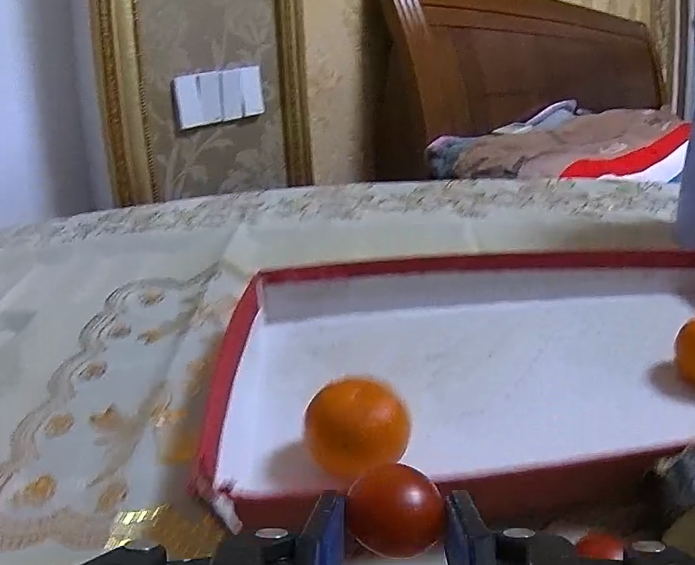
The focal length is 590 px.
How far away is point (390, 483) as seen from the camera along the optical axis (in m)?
0.139

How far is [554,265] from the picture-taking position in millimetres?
374

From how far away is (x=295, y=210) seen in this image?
1.974ft

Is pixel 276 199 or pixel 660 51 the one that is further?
pixel 660 51

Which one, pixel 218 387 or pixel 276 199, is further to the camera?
pixel 276 199

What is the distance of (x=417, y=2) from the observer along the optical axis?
123.9cm

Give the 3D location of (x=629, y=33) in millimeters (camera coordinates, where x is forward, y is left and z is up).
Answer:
(2143, -1144, 1085)

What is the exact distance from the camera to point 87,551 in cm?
20.5

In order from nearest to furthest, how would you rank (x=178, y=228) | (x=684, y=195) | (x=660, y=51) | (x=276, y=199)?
1. (x=684, y=195)
2. (x=178, y=228)
3. (x=276, y=199)
4. (x=660, y=51)

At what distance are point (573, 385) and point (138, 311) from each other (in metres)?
0.296

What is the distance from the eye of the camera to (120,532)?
0.213 m

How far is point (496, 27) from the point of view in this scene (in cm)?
145.8

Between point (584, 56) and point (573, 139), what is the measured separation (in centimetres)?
70.6

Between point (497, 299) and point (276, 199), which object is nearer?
point (497, 299)

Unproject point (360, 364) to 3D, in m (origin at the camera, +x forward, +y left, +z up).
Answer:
(0.324, -0.007, -0.045)

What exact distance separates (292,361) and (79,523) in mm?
148

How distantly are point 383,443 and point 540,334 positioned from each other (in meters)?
0.157

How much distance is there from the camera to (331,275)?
1.202ft

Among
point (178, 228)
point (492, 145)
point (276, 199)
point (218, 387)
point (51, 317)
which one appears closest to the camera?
point (218, 387)

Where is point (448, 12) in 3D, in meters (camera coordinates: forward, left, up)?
(1.324, -0.230, 0.661)

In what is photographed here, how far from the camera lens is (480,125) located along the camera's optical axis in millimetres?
1392

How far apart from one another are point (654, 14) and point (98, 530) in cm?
309.9

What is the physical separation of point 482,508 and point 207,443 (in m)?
0.107
